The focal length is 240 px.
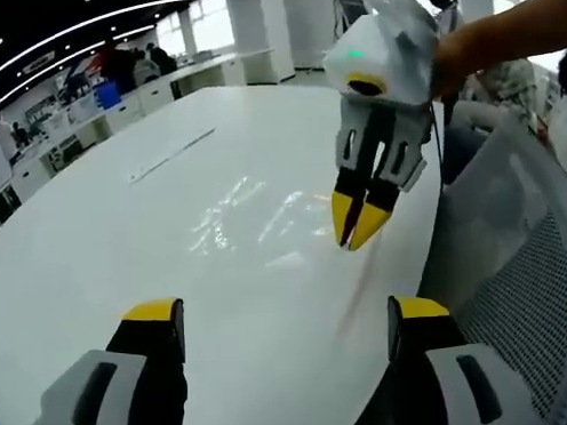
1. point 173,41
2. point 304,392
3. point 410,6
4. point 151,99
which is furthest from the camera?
point 173,41

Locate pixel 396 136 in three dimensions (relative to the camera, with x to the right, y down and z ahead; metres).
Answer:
(0.089, -0.058, 0.170)

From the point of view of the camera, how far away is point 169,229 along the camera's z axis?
35.4cm

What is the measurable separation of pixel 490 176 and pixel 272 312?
30.9 centimetres

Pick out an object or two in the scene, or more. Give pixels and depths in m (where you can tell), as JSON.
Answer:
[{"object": "clear resealable bag", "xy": [264, 224]}, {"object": "square white pillar", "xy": [253, 24], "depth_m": 3.549}, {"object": "grey mesh-backed chair", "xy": [533, 257]}]

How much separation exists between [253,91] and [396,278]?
36.14 inches

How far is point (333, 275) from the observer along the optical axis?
0.853 ft

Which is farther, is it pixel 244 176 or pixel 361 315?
pixel 244 176

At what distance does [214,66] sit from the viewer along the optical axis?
109.74 inches

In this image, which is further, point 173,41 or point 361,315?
point 173,41

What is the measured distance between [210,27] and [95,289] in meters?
6.190

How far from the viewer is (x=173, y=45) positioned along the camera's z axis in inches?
197.37

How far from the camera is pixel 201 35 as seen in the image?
14.982 feet

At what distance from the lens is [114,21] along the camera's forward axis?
3.416 meters

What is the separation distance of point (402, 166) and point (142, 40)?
7503 mm

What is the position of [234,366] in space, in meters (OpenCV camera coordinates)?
(-0.046, 0.149, 0.196)

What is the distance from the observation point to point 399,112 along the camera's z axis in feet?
0.533

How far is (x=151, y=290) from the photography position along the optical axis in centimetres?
26.9
